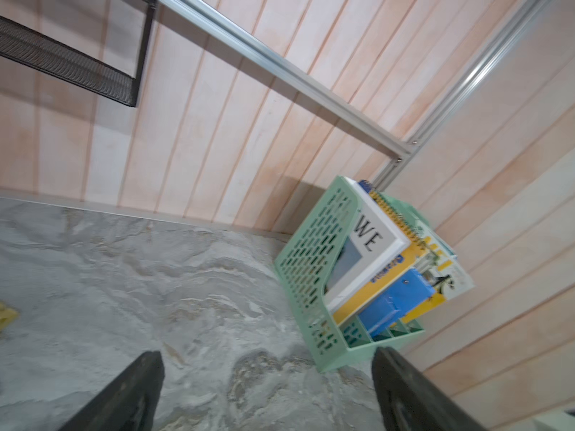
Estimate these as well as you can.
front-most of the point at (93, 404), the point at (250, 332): the point at (93, 404)
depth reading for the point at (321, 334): 18.9 in
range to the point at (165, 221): 20.4 in
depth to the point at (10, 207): 14.1 in
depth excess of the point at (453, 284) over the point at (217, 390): 10.1 in
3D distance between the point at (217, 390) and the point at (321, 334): 8.5 in
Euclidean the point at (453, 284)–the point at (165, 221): 26.9 in
